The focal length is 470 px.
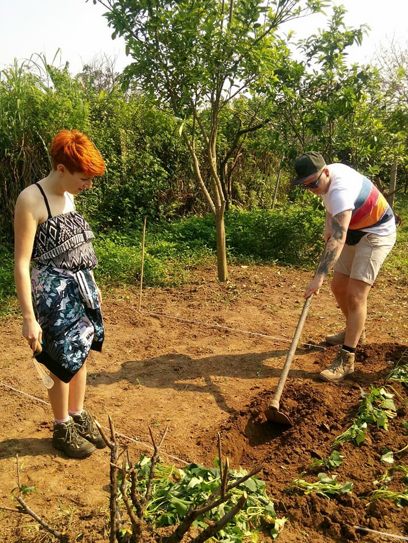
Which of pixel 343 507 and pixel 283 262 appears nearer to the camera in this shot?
pixel 343 507

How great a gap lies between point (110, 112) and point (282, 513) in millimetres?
7598

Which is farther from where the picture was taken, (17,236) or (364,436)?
(364,436)

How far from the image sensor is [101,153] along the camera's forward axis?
818 cm

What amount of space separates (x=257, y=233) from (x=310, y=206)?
0.98 m

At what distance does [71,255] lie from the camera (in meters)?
2.55

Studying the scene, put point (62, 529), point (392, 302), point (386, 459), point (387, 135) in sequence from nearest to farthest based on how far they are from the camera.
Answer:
point (62, 529) → point (386, 459) → point (392, 302) → point (387, 135)

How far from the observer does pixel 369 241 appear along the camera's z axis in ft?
11.9

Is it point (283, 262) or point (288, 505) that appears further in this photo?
point (283, 262)

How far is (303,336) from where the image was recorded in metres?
4.71

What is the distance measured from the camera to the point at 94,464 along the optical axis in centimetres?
276

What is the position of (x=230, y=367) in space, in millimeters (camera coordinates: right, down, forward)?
(231, 826, 4078)

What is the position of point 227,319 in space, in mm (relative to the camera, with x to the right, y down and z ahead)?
(257, 524, 5191)

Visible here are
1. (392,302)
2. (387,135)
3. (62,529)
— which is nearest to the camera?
(62,529)

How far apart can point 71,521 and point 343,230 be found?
2.38 meters

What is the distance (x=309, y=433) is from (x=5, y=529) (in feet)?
5.85

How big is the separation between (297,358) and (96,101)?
606 centimetres

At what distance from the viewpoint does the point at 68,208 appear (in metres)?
2.57

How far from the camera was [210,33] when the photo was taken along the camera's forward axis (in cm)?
493

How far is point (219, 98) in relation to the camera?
5.62 m

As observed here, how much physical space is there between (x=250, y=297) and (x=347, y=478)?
345 cm

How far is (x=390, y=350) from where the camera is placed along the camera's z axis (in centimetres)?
405

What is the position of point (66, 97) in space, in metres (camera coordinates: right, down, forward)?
(-1.97, -2.48, 6.76)
